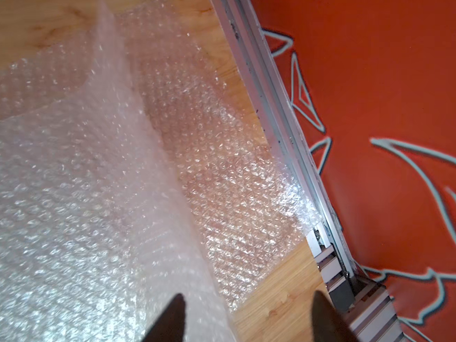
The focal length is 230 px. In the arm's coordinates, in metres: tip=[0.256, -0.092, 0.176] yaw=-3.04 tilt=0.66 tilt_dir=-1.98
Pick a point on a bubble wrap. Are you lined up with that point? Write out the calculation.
Bubble wrap: at (253, 212)
Where the gripper would land if lowered straight down: (196, 239)
Error right in the picture ≈ 0.064 m
Error up in the picture ≈ 0.026 m
Picture right, in the arm's axes = (cos(yaw), sin(yaw)) = (cos(-3.04), sin(-3.04)) = (-0.995, -0.101)
Picture up, in the arm's axes = (-sin(yaw), cos(yaw)) = (0.101, -0.995)
Move = error right × picture right + error up × picture up = 0.064 × (-0.995, -0.101) + 0.026 × (0.101, -0.995) = (-0.061, -0.032) m
Target = tip + move = (0.256, -0.092) + (-0.061, -0.032) = (0.195, -0.124) m
Length of the move = √((-0.061)² + (-0.032)²) = 0.069 m
Lined up (within 0.02 m)? 0.069 ≥ 0.02, so no
